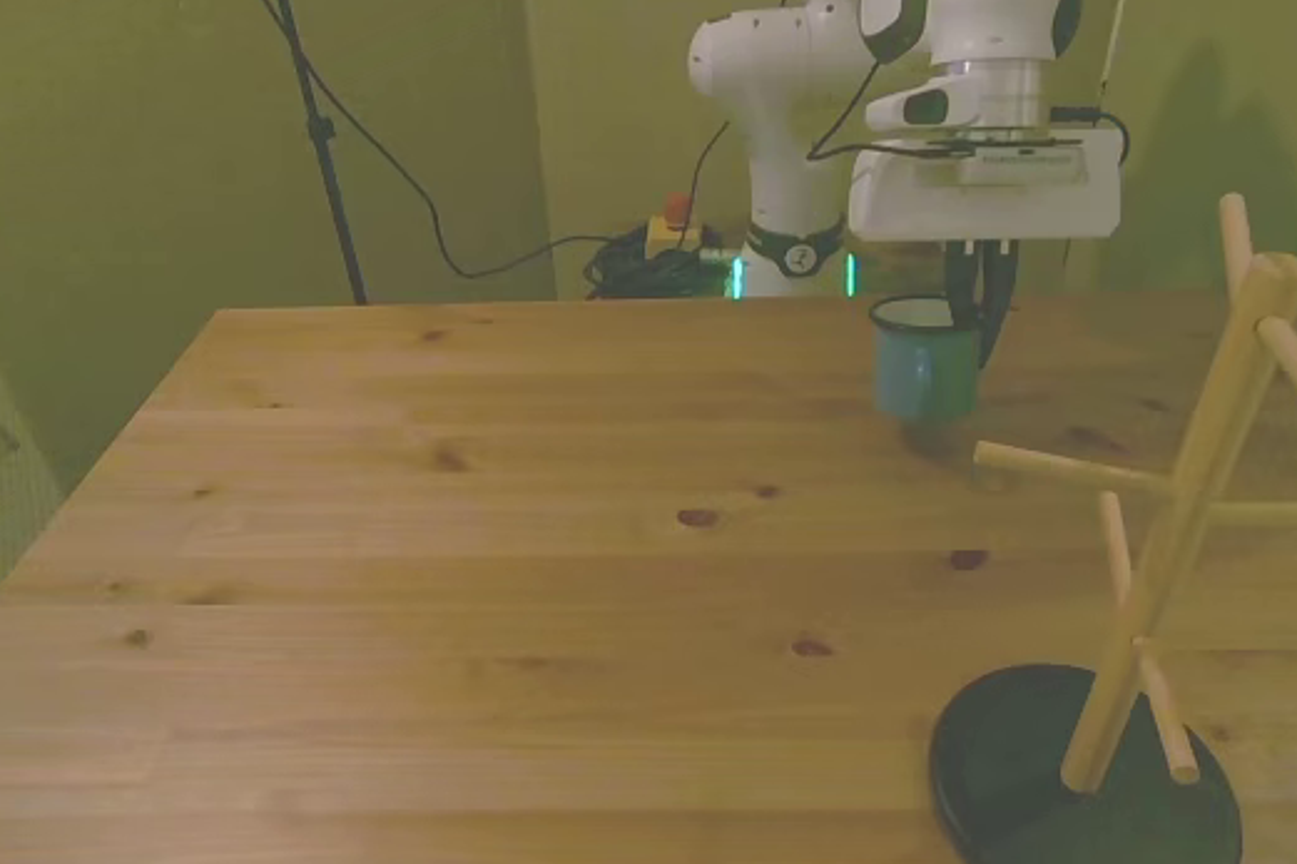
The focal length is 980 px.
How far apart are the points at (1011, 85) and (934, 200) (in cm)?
9.2
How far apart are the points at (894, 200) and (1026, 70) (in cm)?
12.1
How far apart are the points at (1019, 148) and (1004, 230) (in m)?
0.060
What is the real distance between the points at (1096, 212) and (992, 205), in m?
0.079
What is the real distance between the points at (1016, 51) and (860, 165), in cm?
12.8
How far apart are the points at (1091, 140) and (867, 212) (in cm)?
17.0
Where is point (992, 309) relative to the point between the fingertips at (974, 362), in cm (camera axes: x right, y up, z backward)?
0.7, 3.9, 1.9
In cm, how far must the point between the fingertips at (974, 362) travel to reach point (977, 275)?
7.0
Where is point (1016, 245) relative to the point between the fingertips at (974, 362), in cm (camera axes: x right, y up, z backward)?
2.2, 8.7, 2.9
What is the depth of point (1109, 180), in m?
0.715
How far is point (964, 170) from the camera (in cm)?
71.0
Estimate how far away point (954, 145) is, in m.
0.695
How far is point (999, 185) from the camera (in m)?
0.712
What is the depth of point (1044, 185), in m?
0.713
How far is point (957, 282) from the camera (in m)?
0.737
